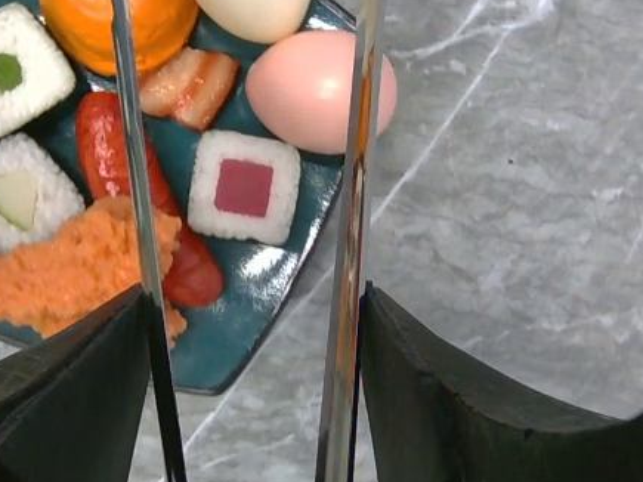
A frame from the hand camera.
- quick q: the surface at <116, 392> under 200 millimetres from the cam? True or false?
= true
- i need the depth for the surface at <265, 255>
Use mm. No need to be exact. Digits only.
= 250
- Checking: how far is the surface at <528, 46> from the surface at <265, 255> in mm? No need to be exact. Digits only.
= 165
- distance from the surface at <116, 392> to the surface at <197, 277> in mm? No need to be exact. Digits only.
= 117
- Camera distance of the surface at <637, 209> in mm? No need to be exact. Digits only.
= 314
- Tell me whether the surface at <528, 46> is closer to the camera than the surface at <197, 277>. True or false?
= false
